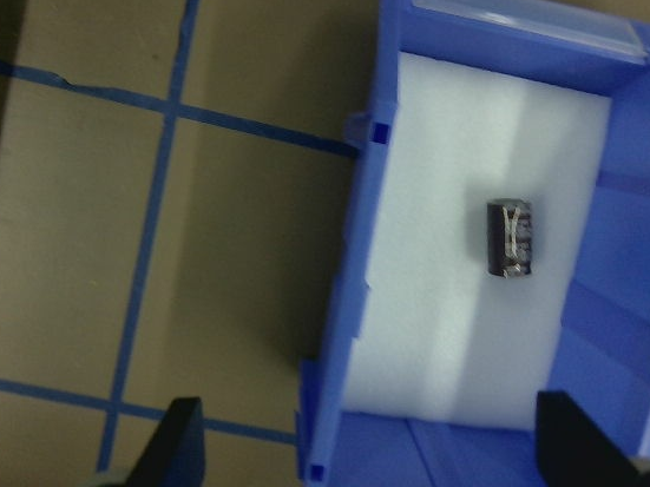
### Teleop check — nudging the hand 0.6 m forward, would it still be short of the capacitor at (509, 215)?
No

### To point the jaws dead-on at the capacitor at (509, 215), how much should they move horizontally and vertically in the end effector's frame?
Right by 0.125 m, then up by 0.027 m

